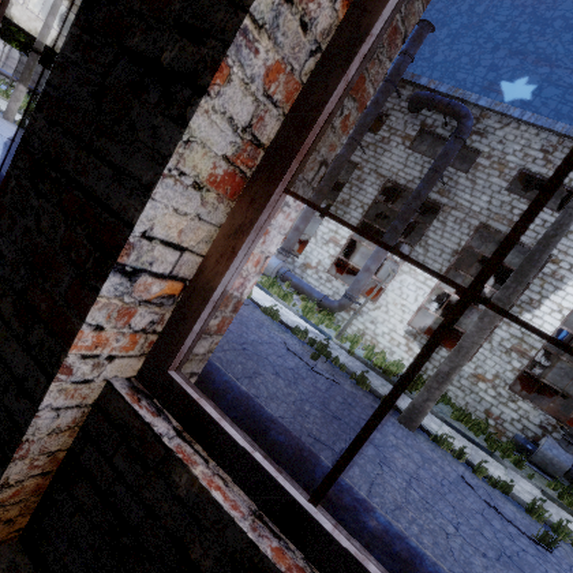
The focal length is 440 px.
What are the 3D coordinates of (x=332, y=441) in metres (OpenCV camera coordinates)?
(0.73, 2.62, 7.36)

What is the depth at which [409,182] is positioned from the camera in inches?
823

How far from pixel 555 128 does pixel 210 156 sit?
21.2 meters

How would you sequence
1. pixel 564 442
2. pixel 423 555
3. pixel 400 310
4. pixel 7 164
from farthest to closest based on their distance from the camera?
pixel 400 310, pixel 564 442, pixel 7 164, pixel 423 555

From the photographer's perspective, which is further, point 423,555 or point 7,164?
point 7,164

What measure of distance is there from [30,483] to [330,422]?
291 inches

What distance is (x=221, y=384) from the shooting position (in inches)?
137

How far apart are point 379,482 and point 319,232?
16332 mm

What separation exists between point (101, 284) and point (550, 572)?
975 centimetres

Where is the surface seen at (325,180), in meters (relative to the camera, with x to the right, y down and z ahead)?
(1.66, -4.89, 21.17)

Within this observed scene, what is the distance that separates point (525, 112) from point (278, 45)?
70.1 ft

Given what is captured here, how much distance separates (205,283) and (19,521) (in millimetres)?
1017

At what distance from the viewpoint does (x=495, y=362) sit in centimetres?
1852

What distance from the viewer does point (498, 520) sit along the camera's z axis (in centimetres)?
876

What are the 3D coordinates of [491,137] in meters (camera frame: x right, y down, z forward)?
(8.34, -6.13, 19.86)

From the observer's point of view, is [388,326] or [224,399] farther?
[388,326]

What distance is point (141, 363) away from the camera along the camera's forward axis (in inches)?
54.2

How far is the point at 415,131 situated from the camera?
21145 millimetres

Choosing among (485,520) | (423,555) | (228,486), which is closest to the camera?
(228,486)

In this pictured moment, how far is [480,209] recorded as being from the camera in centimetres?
1960

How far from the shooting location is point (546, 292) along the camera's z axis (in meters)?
18.2

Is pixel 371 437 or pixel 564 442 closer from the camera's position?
pixel 371 437

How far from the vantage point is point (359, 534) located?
2813 mm
